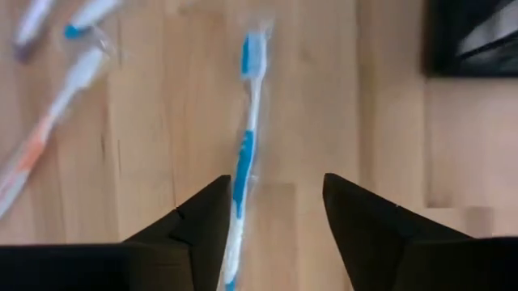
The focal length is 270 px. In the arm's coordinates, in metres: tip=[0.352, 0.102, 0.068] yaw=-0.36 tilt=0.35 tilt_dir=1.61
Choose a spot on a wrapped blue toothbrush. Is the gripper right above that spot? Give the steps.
Wrapped blue toothbrush: at (244, 153)
Spot straight below the gripper: (288, 164)
Offset right in the image ≈ -0.032 m
Offset up in the image ≈ 0.008 m
Image right, in the arm's axes = (cos(yaw), sin(yaw)) = (cos(-0.36), sin(-0.36)) = (0.936, -0.352)
Image up, in the arm's axes = (-sin(yaw), cos(yaw)) = (0.352, 0.936)
Move = offset right * image right + offset up * image up = -0.032 * (0.936, -0.352) + 0.008 * (0.352, 0.936) = (-0.027, 0.019) m
Target = tip + move = (0.352, 0.102) + (-0.027, 0.019) = (0.325, 0.121) m
Length of the move = sqrt((-0.027)^2 + 0.019^2) = 0.033 m
Lined up (within 0.02 m)? 0.033 >= 0.02, so no
